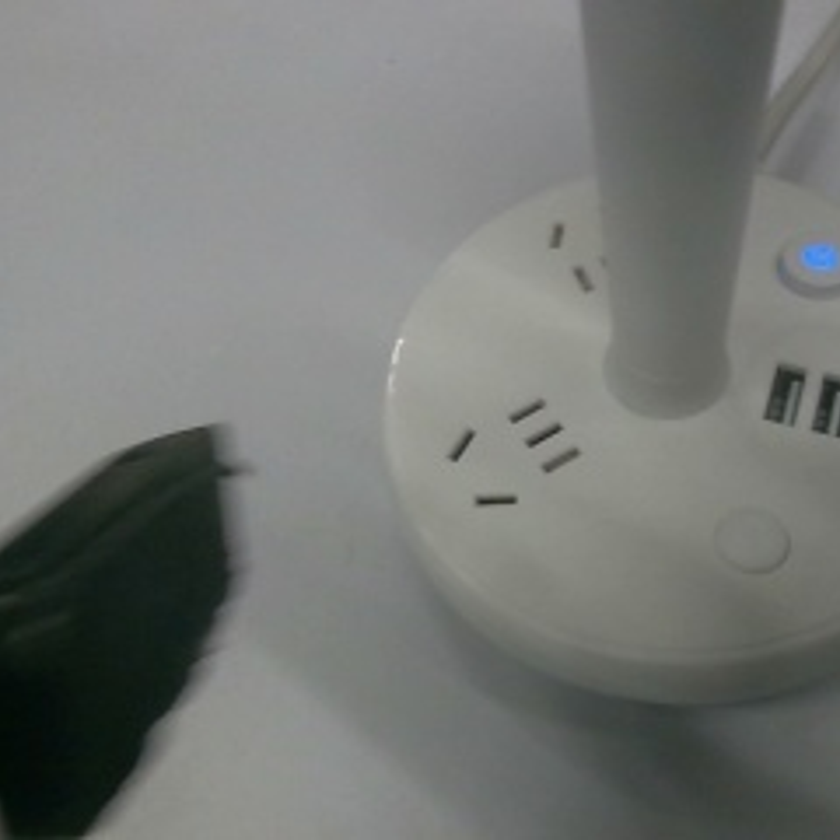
Seen from the camera, of the blue lit button at pixel x=820, y=264 and the round white button at pixel x=757, y=537 the further one is the blue lit button.
The physical width of the round white button at pixel x=757, y=537 comes out to 12 millimeters.
